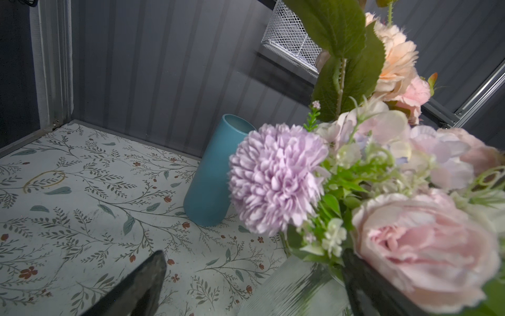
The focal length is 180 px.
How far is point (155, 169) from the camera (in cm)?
45.0
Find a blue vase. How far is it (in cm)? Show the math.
Pixel: (207, 195)
Endpoints: (197, 224), (241, 118)
Apparent span = √((241 - 197)² + (224 - 118)²) = 115 px
Physical span ≈ 22.2 cm
Distance = focal length · physical span / apparent span = 180 · 22.2 / 115 = 34.7 cm
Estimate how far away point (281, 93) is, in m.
0.54
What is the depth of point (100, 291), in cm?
23.4
